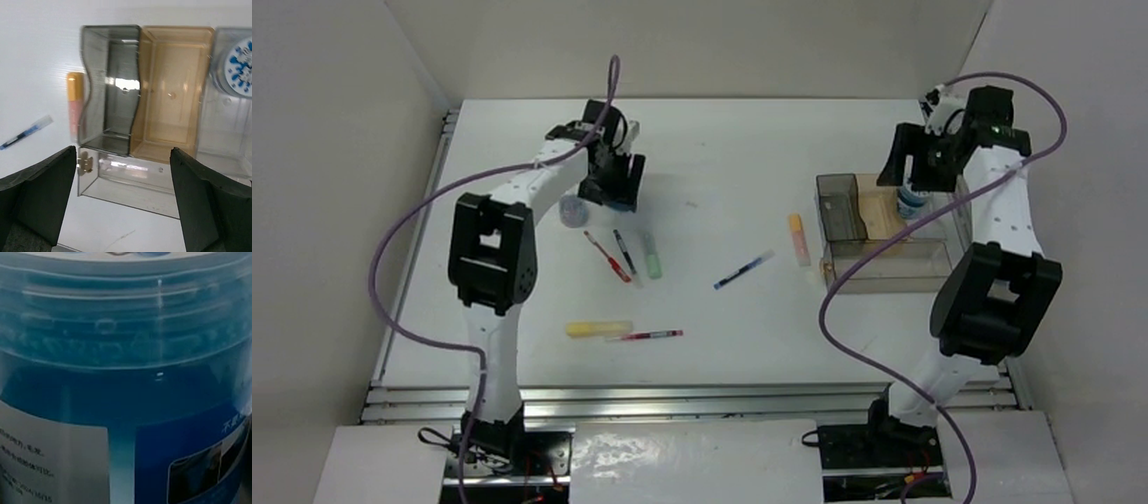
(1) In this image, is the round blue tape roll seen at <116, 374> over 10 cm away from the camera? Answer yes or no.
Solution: no
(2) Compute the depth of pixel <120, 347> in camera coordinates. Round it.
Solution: approx. 8 cm
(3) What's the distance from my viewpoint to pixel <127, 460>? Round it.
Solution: approx. 9 cm
